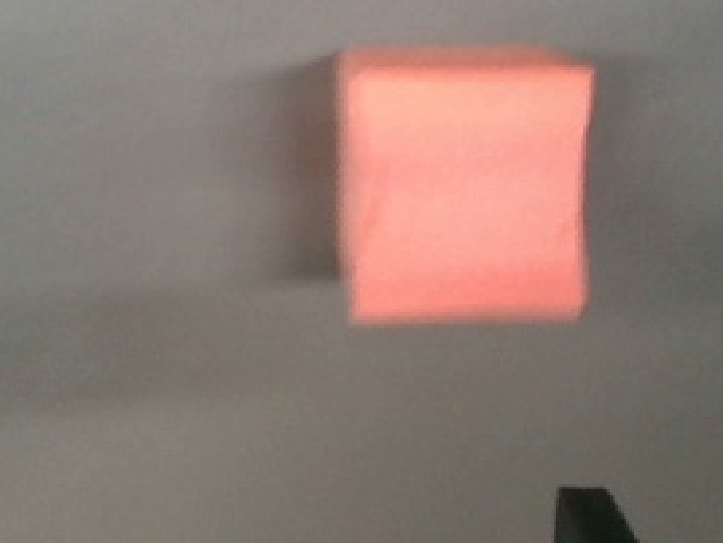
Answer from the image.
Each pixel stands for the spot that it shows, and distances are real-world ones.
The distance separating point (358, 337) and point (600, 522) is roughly 7.3 inches.
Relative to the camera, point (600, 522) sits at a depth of 5.6 inches.
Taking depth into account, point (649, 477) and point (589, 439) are 0.9 inches apart.
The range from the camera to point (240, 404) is 13.0 inches.
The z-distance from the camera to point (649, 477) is 13.6 inches.
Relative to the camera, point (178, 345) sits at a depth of 12.7 inches.
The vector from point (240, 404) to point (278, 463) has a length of 0.9 inches.
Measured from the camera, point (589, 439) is 13.4 inches away.
